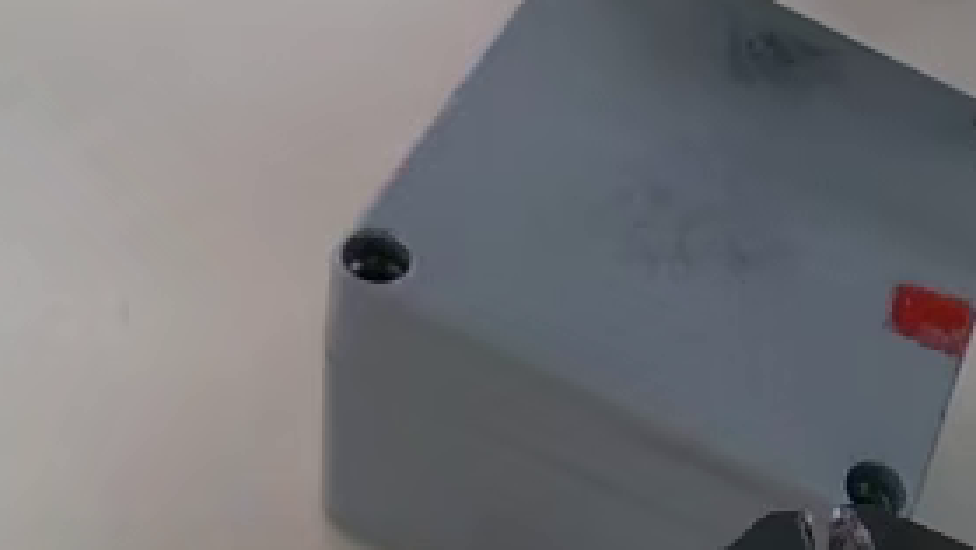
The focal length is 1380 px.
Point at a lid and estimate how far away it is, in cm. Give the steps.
Location: (708, 187)
Endpoints: (456, 98), (966, 338)
Size in the image = √((966 − 456)² + (338 − 98)²) = 564 px
Real size ≈ 6.6 cm
Distance from the camera = focal length × real size / size in the image = 1380 × 6.6 / 564 = 16.1 cm
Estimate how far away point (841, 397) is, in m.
0.15
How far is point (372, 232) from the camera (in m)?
0.15
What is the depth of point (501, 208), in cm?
15.5
